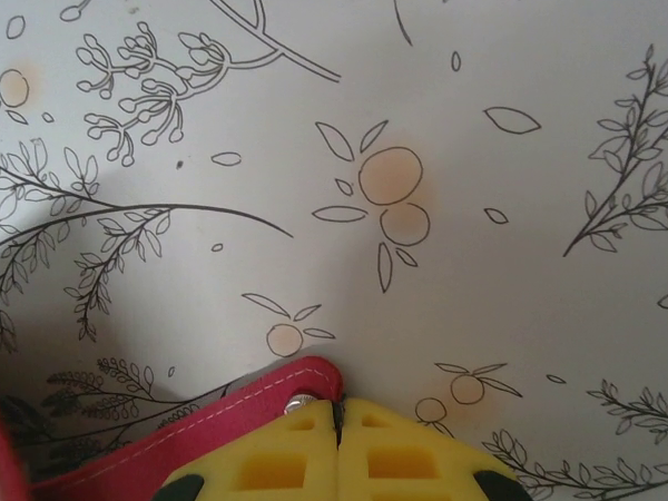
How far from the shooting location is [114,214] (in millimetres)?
103

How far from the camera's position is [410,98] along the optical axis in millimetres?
84

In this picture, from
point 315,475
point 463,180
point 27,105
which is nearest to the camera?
point 315,475

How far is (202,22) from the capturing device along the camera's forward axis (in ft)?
0.299

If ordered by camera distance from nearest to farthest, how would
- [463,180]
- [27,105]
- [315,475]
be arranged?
[315,475] → [463,180] → [27,105]

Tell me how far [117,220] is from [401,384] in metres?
0.076

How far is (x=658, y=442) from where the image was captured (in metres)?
0.082

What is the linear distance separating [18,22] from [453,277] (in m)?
0.115

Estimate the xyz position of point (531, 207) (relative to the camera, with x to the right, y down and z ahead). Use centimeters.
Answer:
(3.7, -0.8, 8.1)

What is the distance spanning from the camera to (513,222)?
0.082 metres

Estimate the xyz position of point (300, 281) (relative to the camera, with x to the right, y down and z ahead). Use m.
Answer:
(-0.007, 0.007, 0.094)

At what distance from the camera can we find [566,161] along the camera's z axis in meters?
0.079

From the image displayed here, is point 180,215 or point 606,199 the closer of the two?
point 606,199

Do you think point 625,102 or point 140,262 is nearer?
point 625,102

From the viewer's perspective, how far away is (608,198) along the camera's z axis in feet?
0.256

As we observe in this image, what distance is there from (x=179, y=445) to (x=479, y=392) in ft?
0.240

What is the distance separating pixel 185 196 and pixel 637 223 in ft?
0.297

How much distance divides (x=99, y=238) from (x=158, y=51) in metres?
0.046

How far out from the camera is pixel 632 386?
3.21 inches

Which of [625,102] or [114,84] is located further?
[114,84]

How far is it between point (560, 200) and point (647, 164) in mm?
15

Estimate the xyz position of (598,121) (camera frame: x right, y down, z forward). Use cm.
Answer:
(4.7, -2.3, 7.7)

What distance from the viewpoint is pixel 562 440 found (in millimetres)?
86
